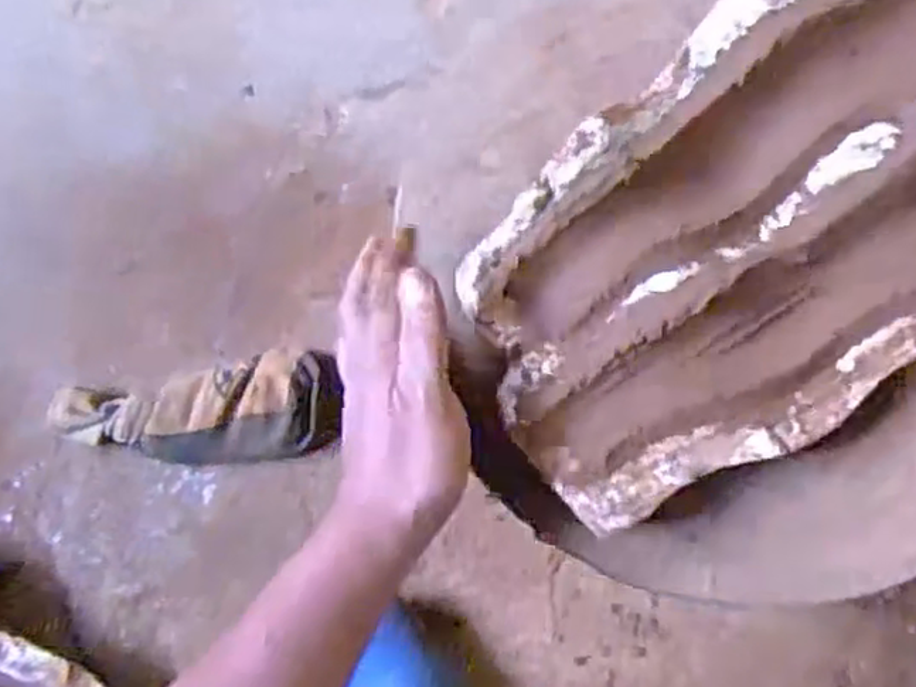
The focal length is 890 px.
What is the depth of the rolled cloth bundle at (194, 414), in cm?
76.4
